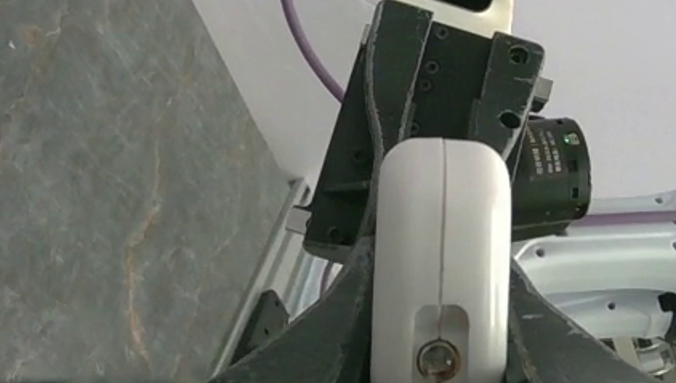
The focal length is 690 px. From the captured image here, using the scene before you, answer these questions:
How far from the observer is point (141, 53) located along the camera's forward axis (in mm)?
600

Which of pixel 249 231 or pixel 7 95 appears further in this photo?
pixel 249 231

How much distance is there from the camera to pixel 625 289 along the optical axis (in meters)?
0.464

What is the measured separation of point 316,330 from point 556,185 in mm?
263

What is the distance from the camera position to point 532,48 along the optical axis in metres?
0.260

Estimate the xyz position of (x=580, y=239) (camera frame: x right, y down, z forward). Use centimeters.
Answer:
(15.0, 3.0, 41.3)

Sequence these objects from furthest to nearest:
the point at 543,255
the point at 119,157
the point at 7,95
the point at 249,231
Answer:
the point at 249,231 > the point at 119,157 > the point at 7,95 > the point at 543,255

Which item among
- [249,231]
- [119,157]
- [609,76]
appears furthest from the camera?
[609,76]

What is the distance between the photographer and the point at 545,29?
710 mm

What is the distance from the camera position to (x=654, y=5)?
2.228 ft

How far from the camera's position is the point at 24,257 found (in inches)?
16.55

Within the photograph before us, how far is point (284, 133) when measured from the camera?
0.800 metres

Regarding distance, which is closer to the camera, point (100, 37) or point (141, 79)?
point (100, 37)

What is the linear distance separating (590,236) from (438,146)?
14.07 inches

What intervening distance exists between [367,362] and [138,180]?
47.0 cm

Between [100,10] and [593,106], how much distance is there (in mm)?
501

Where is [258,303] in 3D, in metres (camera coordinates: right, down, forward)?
(-0.068, 0.100, 0.645)

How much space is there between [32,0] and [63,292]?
19.9cm

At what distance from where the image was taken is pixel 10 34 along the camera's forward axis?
464mm

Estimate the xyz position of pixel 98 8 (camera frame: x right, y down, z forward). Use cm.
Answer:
(-18.1, -14.1, 56.1)

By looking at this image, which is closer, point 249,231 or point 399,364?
point 399,364

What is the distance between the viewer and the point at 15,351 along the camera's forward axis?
39.5 cm

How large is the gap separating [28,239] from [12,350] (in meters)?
0.065
